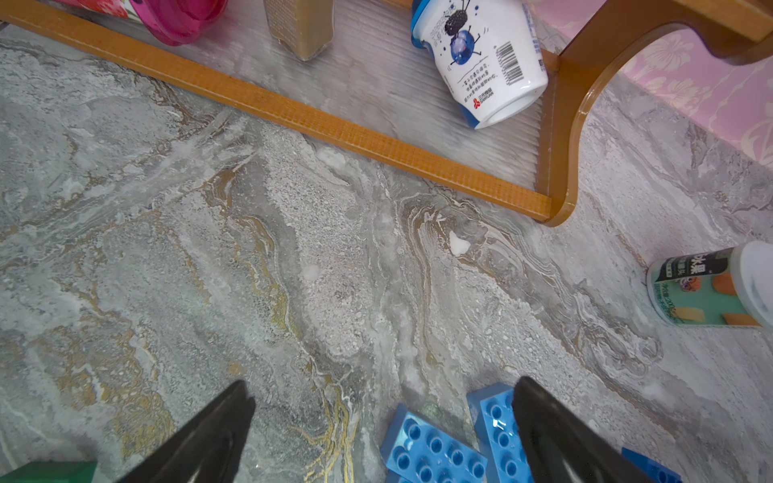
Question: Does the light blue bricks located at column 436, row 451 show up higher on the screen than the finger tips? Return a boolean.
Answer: False.

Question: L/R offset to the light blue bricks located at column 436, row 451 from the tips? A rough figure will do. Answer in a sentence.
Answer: To be in line with the light blue bricks located at column 436, row 451, the fingertips should slide 0.03 meters to the right.

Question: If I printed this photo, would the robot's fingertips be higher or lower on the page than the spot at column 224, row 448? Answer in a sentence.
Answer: In the photo, the robot's fingertips appear higher than the spot at column 224, row 448.

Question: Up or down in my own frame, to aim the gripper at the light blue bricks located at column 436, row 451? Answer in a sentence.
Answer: To aim directly at the light blue bricks located at column 436, row 451, the end effector must shift, in its own frame, down.

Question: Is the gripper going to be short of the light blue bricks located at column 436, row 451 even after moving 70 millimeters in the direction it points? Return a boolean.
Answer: false

